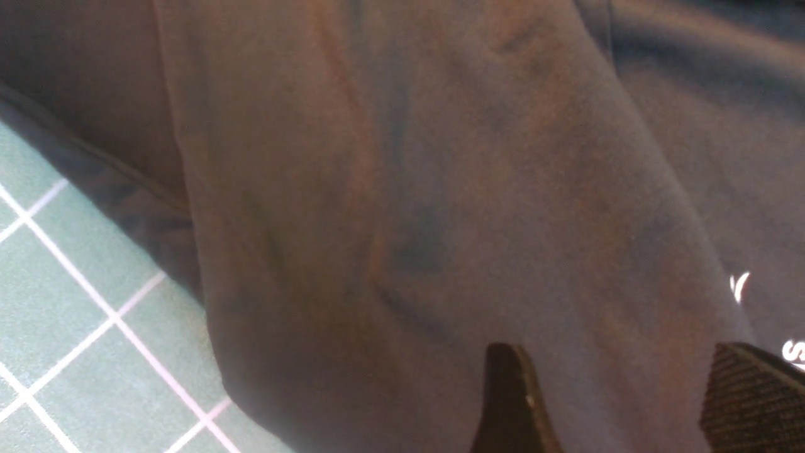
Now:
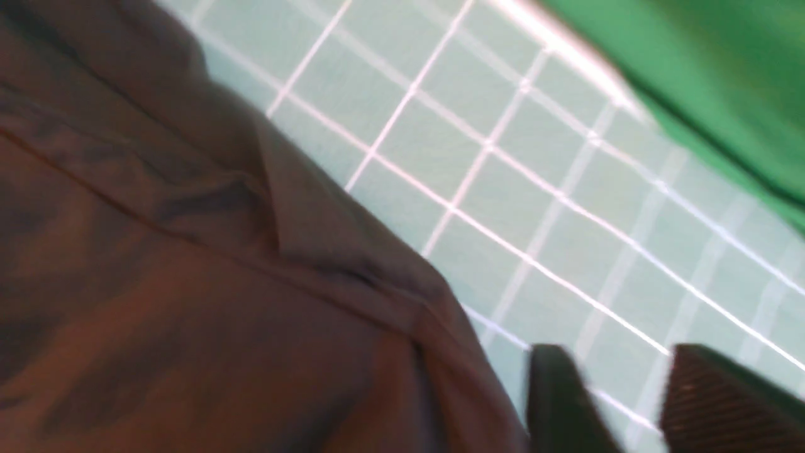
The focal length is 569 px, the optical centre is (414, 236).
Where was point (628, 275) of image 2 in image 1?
out of view
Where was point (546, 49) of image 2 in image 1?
out of view
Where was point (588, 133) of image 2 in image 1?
out of view
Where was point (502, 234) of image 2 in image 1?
out of view
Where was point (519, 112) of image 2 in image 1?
out of view
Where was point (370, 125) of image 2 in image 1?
out of view
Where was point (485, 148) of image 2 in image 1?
out of view
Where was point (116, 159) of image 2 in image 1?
out of view
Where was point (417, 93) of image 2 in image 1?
out of view
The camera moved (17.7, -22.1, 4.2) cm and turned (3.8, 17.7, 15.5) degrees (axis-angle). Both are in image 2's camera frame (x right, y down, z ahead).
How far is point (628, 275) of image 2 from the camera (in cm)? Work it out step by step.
Match in image 1: out of view, so can't triangulate
Depth ≈ 30.0 cm
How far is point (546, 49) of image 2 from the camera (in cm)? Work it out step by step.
Match in image 1: out of view, so can't triangulate
Depth ≈ 30.5 cm
